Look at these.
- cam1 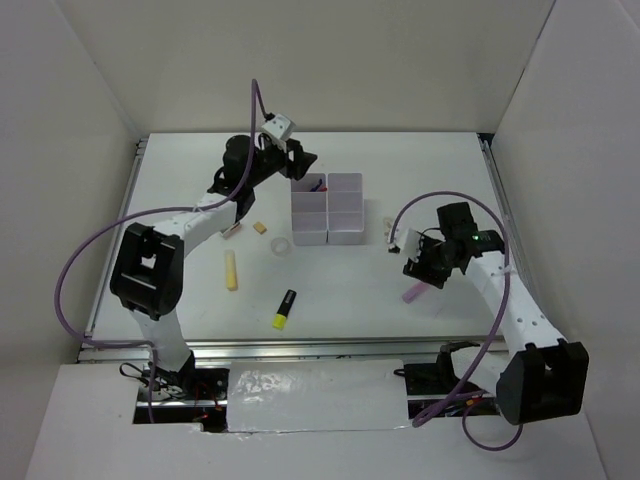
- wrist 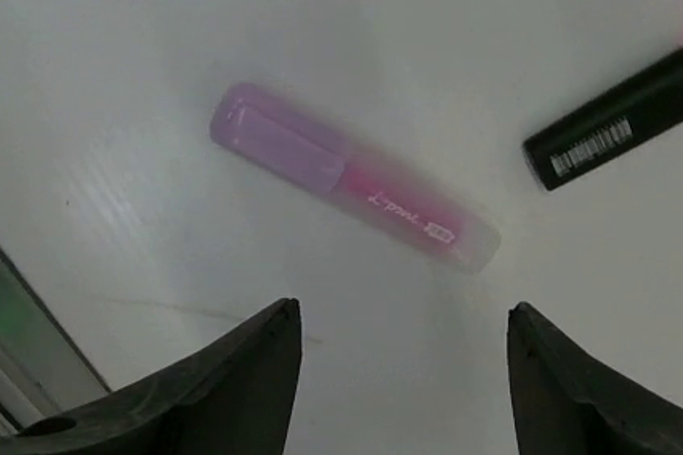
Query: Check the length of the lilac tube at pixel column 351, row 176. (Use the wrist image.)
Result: 12.4 cm
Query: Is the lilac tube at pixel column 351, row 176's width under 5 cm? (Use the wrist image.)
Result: yes
